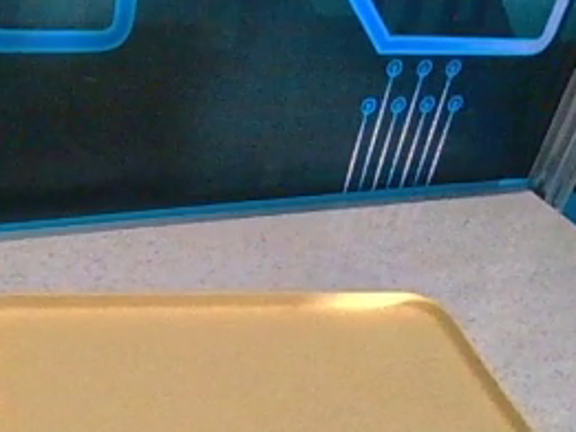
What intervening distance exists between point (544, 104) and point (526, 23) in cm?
11.5

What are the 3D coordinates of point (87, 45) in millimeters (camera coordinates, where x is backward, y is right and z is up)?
(-686, -160, 135)

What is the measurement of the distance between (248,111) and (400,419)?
33.1cm

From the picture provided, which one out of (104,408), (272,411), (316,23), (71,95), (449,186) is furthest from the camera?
(449,186)

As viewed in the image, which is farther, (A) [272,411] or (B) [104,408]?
(A) [272,411]

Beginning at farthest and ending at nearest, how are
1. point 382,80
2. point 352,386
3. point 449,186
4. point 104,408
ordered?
point 449,186
point 382,80
point 352,386
point 104,408

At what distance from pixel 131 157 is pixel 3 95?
0.132 meters

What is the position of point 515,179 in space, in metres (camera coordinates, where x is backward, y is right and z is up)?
(-1.044, 0.263, 0.040)

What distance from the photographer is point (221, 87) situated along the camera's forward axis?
2.536 ft

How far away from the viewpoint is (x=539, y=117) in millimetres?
1008

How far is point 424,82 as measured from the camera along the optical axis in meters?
0.892

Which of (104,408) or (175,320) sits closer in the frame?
(104,408)

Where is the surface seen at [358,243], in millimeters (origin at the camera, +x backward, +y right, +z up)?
(-810, 64, -27)

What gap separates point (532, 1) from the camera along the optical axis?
90.8 centimetres

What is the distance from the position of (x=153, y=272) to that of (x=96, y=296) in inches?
2.99

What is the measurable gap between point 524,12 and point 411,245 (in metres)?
0.272

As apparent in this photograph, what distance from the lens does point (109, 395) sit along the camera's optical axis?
552 millimetres

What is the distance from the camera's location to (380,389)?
626 mm

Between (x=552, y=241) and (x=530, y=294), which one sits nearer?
(x=530, y=294)

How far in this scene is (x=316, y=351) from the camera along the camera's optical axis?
0.645 metres

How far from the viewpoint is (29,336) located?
1.913ft

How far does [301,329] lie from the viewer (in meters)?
0.665

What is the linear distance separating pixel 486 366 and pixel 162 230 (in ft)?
0.966
